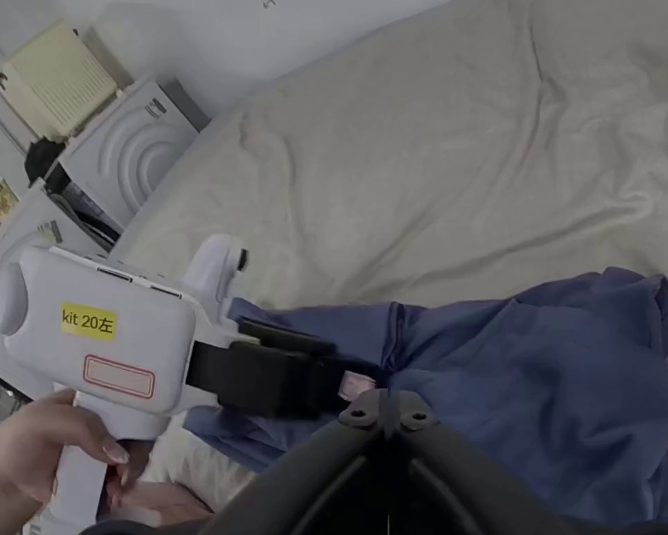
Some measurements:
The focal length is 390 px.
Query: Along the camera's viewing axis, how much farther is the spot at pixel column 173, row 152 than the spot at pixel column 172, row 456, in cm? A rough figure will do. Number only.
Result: 103
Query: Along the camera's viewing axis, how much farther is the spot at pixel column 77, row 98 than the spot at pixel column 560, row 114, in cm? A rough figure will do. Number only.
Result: 99
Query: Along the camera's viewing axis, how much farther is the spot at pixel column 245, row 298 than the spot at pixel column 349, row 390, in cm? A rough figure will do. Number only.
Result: 25
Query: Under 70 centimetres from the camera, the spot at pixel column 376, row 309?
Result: Yes
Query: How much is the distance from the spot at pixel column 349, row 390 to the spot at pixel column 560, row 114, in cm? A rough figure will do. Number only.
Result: 34
